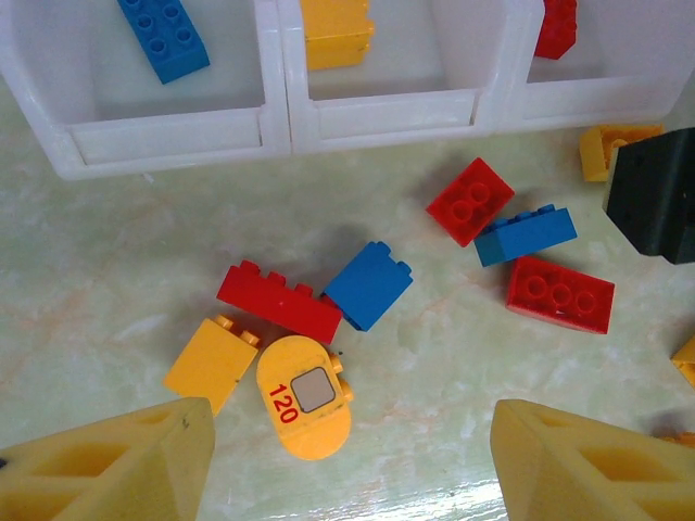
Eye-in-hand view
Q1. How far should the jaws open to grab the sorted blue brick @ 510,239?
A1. 24 millimetres

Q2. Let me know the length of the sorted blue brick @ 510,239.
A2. 56 millimetres

